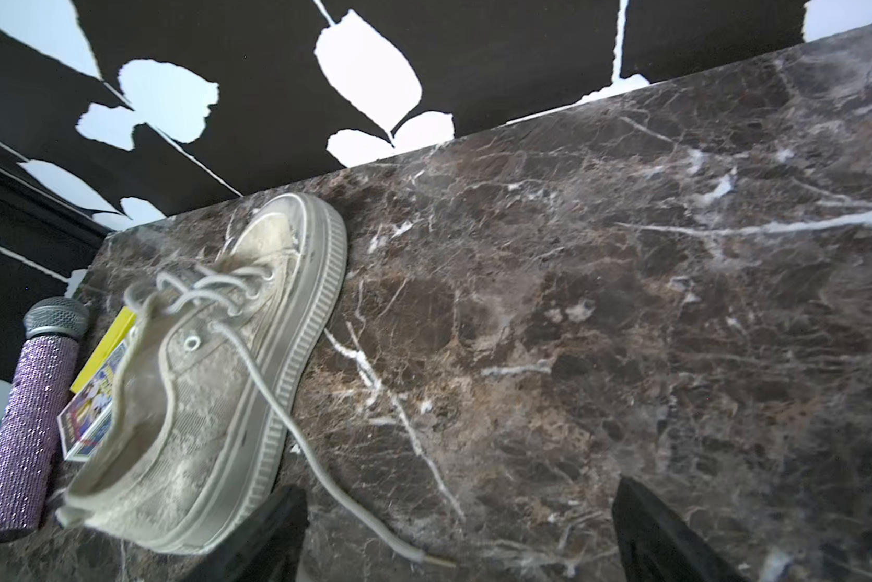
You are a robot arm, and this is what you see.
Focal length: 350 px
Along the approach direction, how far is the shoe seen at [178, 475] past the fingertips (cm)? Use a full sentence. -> The remaining forward travel before the fingers are even with the shoe seen at [178, 475] is 6.9 centimeters.
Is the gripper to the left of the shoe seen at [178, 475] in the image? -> no
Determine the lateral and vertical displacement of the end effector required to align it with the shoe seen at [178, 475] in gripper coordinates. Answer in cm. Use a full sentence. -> The in-plane displacement from the gripper axis to the shoe seen at [178, 475] amounts to 15.2 centimeters to the left and 7.8 centimeters down.
